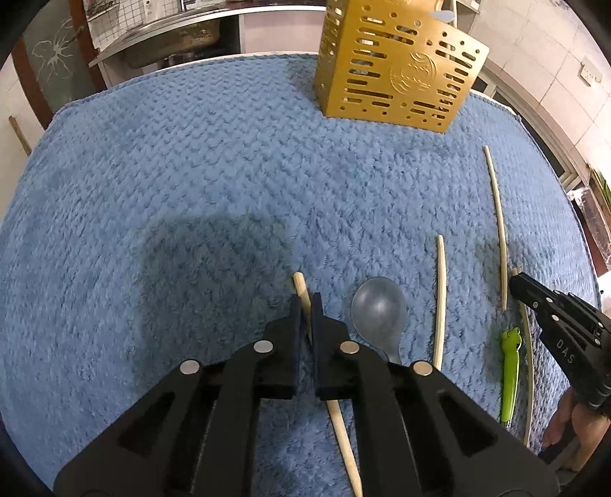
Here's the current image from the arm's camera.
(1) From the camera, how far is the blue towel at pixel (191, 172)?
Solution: 6.4 inches
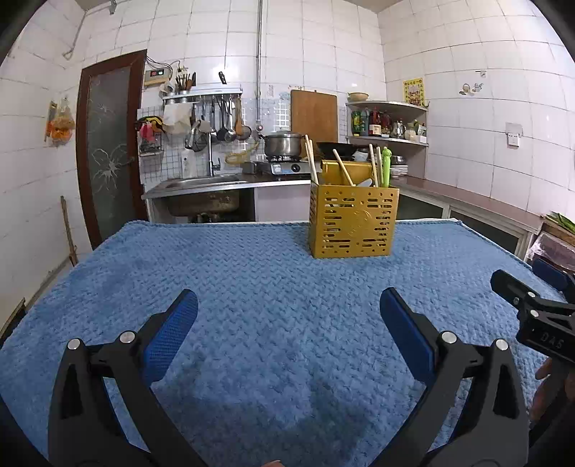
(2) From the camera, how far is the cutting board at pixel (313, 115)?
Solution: 65.6 inches
